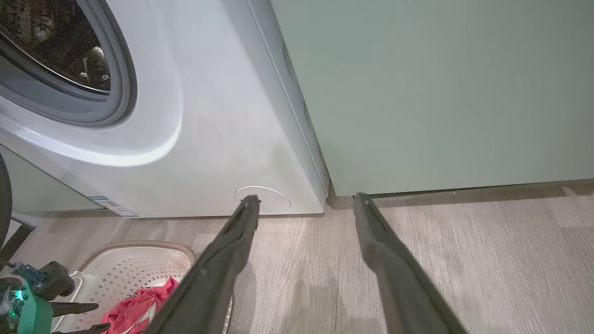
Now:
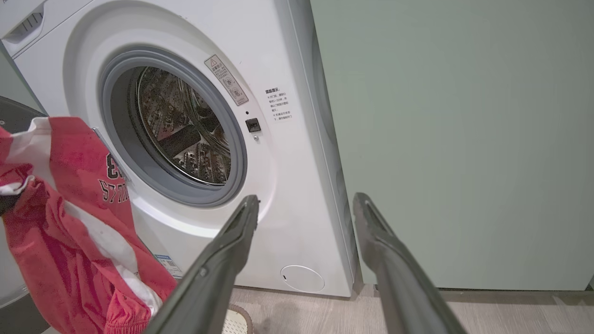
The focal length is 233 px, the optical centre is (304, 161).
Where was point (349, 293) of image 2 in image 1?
[321, 209]
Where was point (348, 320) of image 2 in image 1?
[322, 238]
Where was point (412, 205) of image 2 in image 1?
[400, 75]
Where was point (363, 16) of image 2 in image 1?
out of view
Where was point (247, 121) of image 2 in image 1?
out of view
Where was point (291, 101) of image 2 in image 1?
out of view
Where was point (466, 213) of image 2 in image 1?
[487, 78]
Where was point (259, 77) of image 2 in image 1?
out of view
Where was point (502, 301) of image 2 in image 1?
[501, 198]
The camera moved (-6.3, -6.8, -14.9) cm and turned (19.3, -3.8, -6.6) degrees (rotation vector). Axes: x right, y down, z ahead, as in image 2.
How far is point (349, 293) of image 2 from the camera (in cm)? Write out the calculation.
Same point in image 1: (321, 209)
Lens distortion: small
Without the rotation = (321, 209) rotated by (-19.3, 3.8, 6.6) degrees = (329, 304)
Shift in x = 329 - 349 = -20 px
Pixels from centre = 329 - 304 = 25 px
Depth = (focal length × move right - pixels from centre × move ahead) / shift = (233 × (-6.3) - 25 × (-14.9)) / (-20) = (-1467.9 - (-372.5)) / (-20) = -1095.4 / (-20) = 54.8 cm
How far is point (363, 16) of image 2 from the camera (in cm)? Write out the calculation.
Same point in image 1: out of view, so can't triangulate
Depth ≈ 27.2 cm
